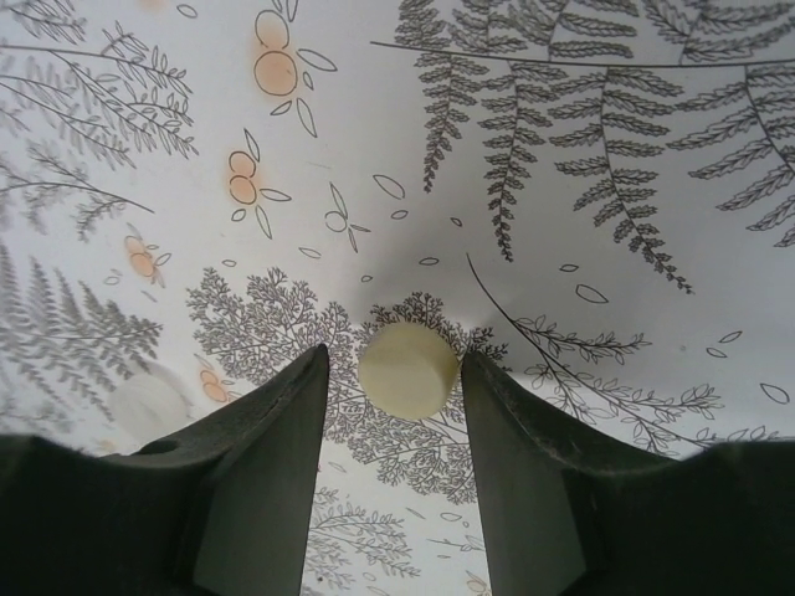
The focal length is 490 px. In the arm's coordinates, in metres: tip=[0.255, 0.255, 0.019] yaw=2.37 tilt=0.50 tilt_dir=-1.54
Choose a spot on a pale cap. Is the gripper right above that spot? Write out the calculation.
Pale cap: at (409, 370)
Going straight down, the gripper lands at: (394, 358)
Offset right in the picture ≈ 0.006 m
Offset up in the picture ≈ -0.001 m
Picture right, in the arm's axes = (cos(yaw), sin(yaw)) = (cos(2.37), sin(2.37)) = (-0.717, 0.697)
Picture up, in the arm's axes = (-sin(yaw), cos(yaw)) = (-0.697, -0.717)
Move = offset right × picture right + offset up × picture up = 0.006 × (-0.717, 0.697) + (-0.001) × (-0.697, -0.717) = (-0.004, 0.005) m
Target = tip + move = (0.255, 0.255) + (-0.004, 0.005) = (0.251, 0.260) m
Length of the move = √((-0.004)² + 0.005²) = 0.006 m
Lined up (within 0.02 m)? 0.006 < 0.02, so yes
